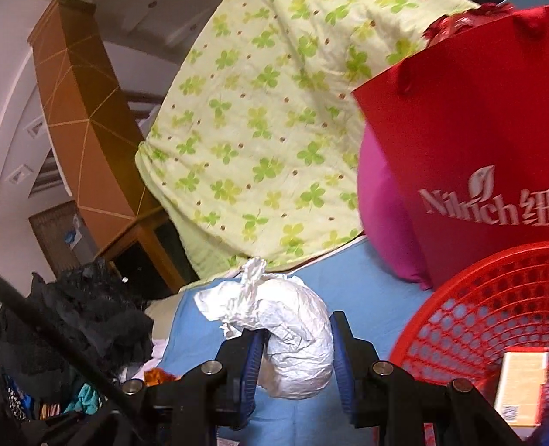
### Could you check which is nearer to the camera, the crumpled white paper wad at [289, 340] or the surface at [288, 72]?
The crumpled white paper wad at [289, 340]

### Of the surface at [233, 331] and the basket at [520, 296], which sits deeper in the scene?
The basket at [520, 296]

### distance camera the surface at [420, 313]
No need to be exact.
17 cm

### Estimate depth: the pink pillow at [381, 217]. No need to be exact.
45 cm

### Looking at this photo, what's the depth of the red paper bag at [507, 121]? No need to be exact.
13 cm

